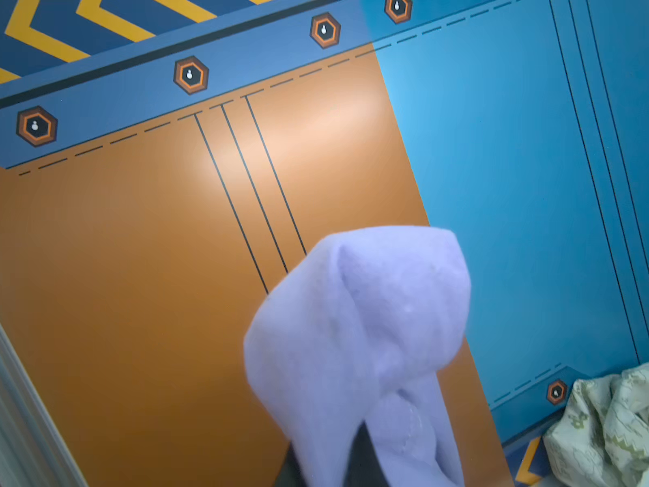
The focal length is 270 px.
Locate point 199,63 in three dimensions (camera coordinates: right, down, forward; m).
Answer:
(-0.168, -0.227, 0.369)

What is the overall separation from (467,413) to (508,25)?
1.998ft

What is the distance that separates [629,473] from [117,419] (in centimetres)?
74.0

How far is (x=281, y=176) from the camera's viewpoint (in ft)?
1.299

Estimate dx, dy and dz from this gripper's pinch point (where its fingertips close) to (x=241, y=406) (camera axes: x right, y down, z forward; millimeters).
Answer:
(-125, 176, 317)

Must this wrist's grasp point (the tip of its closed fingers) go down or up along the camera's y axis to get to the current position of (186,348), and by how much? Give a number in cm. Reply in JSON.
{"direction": "down", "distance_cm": 9.0}

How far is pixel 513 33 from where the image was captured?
1.422ft

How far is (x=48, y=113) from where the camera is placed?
348 mm

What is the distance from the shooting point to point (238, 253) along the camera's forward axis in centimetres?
39.6

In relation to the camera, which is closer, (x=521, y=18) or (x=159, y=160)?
(x=159, y=160)

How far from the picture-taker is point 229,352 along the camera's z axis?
0.404 metres

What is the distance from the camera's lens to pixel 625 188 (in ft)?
1.599

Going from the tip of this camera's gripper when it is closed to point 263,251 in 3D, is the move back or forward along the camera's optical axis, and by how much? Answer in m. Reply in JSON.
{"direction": "forward", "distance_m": 0.306}

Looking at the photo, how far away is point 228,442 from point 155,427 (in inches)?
4.10

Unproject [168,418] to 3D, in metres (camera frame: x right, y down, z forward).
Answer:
(-0.222, 0.232, 0.399)

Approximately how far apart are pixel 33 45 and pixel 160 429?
0.494 metres

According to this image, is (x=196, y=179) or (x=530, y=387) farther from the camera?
(x=530, y=387)

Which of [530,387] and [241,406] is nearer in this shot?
[241,406]

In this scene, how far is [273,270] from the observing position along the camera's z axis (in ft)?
1.328

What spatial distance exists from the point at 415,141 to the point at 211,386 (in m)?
0.462

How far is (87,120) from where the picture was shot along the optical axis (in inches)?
14.00

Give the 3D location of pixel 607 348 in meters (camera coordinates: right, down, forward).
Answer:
(0.537, 0.184, 0.506)

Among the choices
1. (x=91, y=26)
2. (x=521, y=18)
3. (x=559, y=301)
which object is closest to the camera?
(x=91, y=26)

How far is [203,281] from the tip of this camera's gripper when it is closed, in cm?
34.3

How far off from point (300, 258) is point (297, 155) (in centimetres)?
14.1

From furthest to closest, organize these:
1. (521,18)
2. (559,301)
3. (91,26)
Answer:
(559,301) > (521,18) > (91,26)

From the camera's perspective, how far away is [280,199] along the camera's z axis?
0.398 meters
